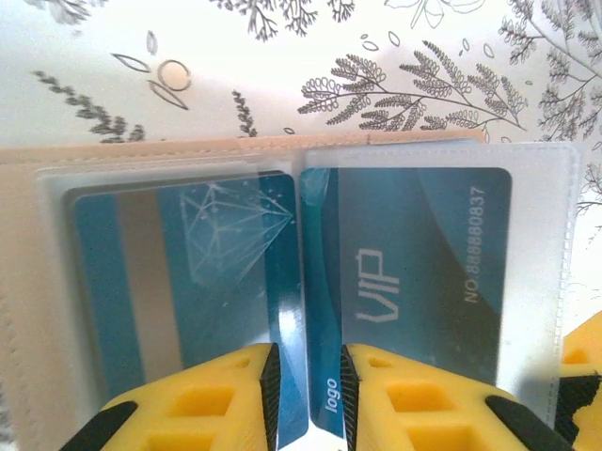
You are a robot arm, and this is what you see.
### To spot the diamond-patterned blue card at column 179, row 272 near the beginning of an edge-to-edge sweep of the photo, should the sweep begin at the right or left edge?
left

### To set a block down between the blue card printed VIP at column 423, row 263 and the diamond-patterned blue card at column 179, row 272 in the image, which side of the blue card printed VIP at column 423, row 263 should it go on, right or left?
left

